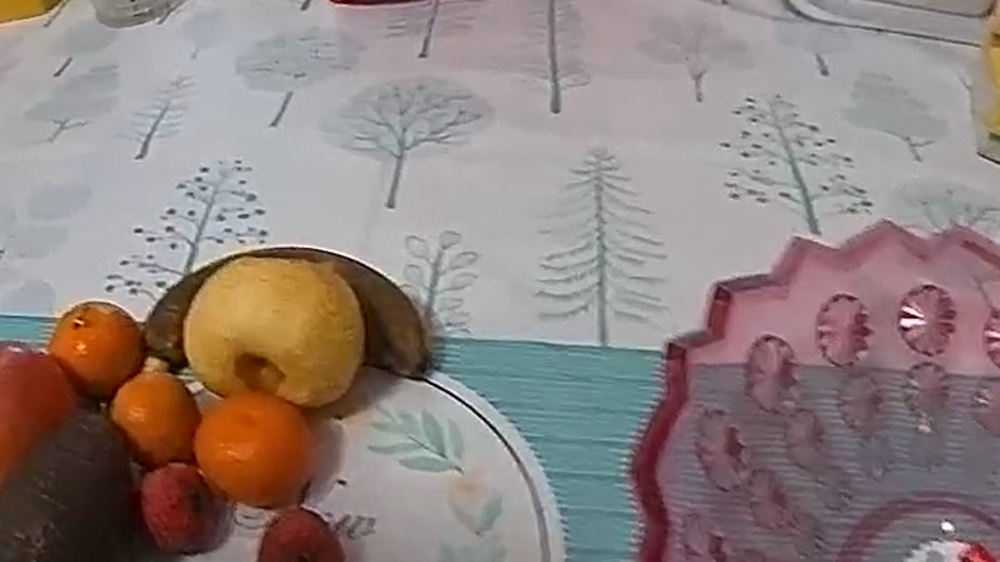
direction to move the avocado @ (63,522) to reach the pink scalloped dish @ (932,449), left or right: right
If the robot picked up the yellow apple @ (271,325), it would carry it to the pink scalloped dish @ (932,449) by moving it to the right in the frame.
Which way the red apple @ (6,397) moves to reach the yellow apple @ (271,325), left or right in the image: right.
